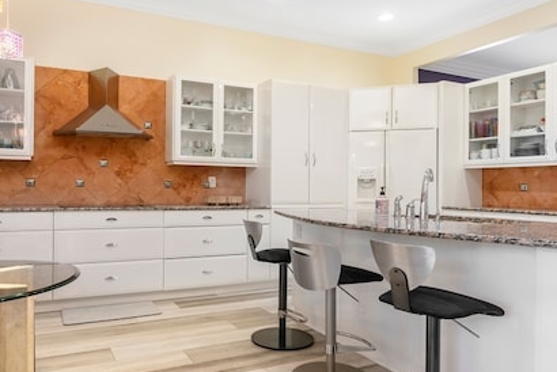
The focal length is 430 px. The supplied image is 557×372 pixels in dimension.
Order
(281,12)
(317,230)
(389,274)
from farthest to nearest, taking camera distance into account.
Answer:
(281,12), (317,230), (389,274)

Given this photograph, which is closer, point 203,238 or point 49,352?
point 49,352

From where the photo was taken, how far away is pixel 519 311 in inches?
76.6

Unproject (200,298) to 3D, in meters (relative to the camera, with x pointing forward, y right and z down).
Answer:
(4.21, -0.79, 1.11)

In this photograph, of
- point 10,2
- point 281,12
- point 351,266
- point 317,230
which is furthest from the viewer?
point 281,12

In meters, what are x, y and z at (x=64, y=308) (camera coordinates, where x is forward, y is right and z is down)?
(3.69, -1.91, 1.09)

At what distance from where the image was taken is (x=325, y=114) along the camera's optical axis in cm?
507

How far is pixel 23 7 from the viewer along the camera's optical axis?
3921mm

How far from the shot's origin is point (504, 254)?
2.01 metres

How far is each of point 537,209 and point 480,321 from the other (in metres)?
2.96

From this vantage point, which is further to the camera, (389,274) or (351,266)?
(351,266)

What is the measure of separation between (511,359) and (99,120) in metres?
3.58

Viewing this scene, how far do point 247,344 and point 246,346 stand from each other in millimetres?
54

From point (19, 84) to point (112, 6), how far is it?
49.7 inches

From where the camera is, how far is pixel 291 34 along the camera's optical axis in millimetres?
5340

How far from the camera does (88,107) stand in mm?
4161

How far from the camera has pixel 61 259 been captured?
3623mm

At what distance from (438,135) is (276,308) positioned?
2772 mm

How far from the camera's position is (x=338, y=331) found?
2.91m

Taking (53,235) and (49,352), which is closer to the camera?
(49,352)

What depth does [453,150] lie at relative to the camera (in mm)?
5129

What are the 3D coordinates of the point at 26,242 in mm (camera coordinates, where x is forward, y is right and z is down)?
(3499, -2145, 480)

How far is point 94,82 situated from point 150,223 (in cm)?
152
